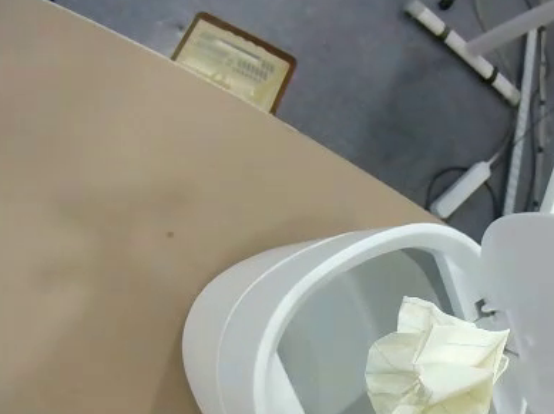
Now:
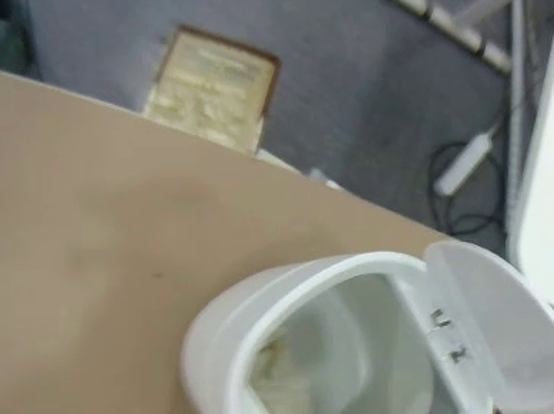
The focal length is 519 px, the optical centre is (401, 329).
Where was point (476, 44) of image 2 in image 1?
[488, 71]
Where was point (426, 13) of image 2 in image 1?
[443, 34]
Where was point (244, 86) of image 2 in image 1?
[255, 83]
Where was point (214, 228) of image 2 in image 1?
[234, 193]
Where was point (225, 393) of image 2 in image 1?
[249, 356]
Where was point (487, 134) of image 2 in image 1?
[488, 162]
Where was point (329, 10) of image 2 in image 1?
[348, 19]
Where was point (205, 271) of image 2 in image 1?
[219, 238]
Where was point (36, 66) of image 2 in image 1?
hidden
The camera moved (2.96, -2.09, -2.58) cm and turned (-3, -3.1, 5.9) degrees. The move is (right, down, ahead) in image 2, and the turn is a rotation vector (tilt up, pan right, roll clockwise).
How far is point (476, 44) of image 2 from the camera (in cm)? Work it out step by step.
Match in image 1: (488, 71)
Lens distortion: too large to triangulate
Depth ≈ 151.1 cm
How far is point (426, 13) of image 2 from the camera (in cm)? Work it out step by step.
Match in image 1: (443, 34)
Lens distortion: too large to triangulate
Depth ≈ 139.7 cm
